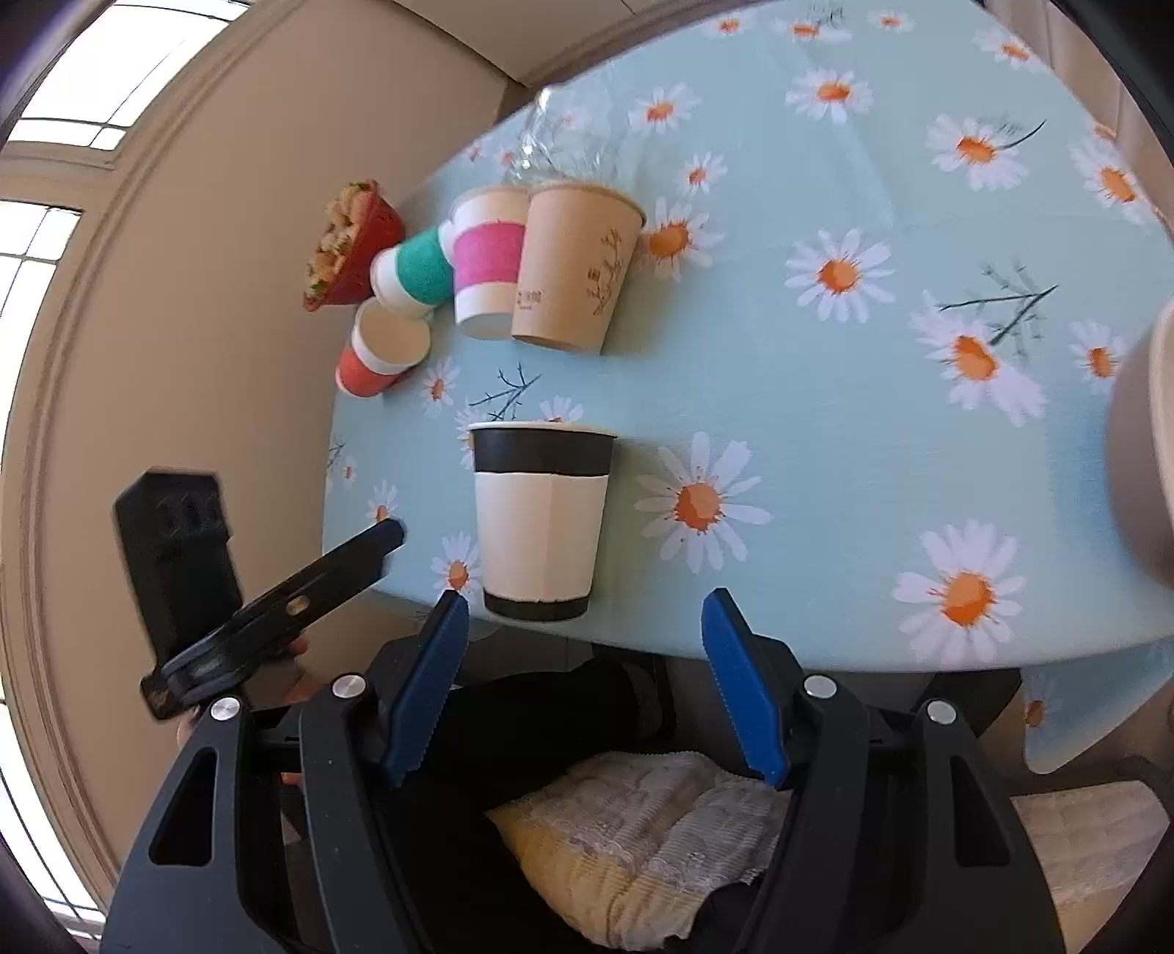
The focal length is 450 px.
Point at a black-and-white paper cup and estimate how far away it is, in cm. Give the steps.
Location: (540, 472)
Edge pixels: (542, 421), (542, 621)
Apparent span = 621 - 421 = 200 px
Actual span ≈ 9.3 cm
Distance from the camera = focal length × actual span / apparent span = 450 × 9.3 / 200 = 20.9 cm
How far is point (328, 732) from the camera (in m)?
0.060
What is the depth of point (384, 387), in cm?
39.8
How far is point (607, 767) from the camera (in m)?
0.461
